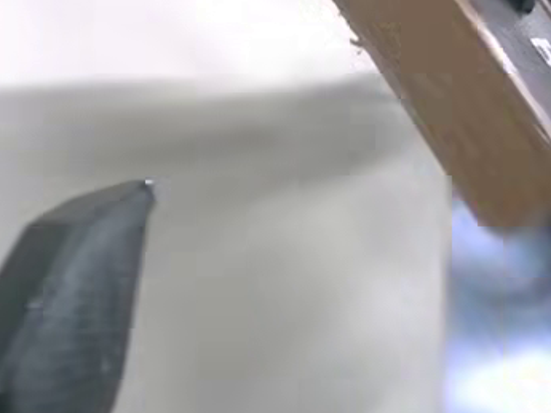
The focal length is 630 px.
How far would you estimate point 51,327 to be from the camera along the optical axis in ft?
0.219

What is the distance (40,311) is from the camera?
65mm

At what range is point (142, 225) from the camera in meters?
0.099

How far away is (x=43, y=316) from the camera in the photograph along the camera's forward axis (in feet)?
0.215

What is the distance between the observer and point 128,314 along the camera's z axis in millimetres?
93

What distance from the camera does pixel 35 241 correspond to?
0.076 m
